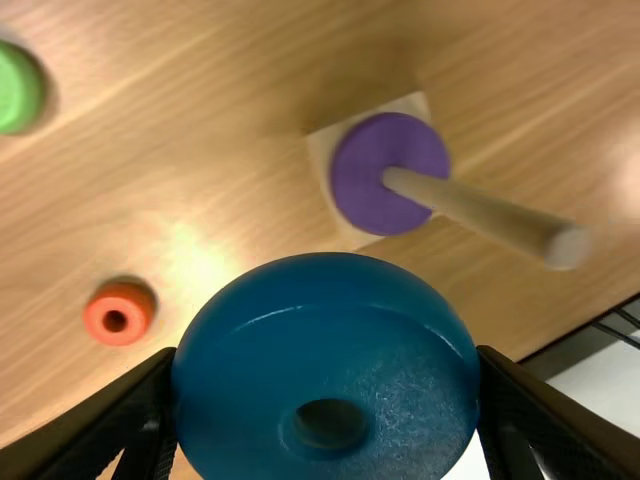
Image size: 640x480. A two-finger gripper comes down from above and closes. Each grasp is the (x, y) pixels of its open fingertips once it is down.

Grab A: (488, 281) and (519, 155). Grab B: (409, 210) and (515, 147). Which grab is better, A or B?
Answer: A

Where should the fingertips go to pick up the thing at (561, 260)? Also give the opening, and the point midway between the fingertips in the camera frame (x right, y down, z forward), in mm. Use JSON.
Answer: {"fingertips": [[468, 263], [518, 165]], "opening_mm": 37, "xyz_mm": [59, -8, 135]}

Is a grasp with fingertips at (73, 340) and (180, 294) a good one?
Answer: Yes

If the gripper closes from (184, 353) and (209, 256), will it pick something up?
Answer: No

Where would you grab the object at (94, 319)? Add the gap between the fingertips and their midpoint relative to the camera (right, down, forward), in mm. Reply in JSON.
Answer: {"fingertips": [[81, 286], [163, 333]], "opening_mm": 64, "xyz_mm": [-142, 51, 276]}

